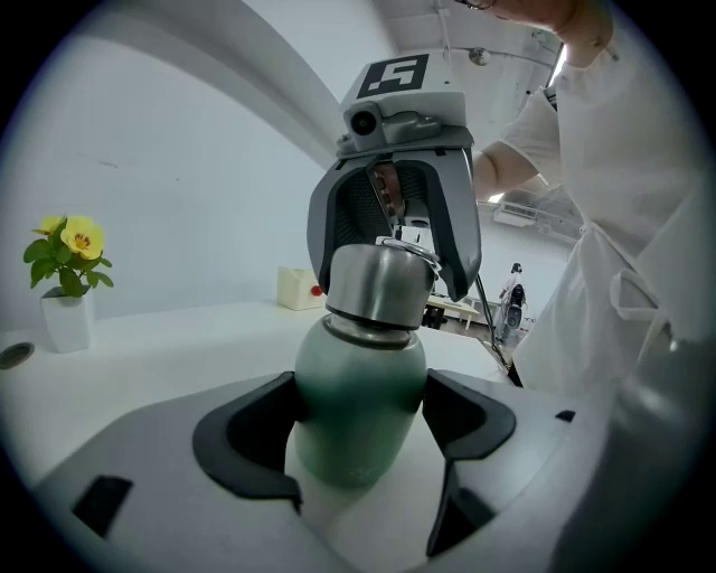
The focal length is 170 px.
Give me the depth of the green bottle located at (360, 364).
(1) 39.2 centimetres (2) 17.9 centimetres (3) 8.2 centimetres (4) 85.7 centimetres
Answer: 3
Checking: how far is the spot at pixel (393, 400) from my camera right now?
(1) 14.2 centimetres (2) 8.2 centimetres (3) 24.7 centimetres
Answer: 2
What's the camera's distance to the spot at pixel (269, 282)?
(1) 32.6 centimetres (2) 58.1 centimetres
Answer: 2
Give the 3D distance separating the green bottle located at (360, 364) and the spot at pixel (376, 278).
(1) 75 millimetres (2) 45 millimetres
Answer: 2
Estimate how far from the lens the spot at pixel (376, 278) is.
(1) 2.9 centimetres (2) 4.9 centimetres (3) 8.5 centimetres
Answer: 3
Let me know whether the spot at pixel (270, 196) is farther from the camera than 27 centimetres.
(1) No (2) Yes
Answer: 2
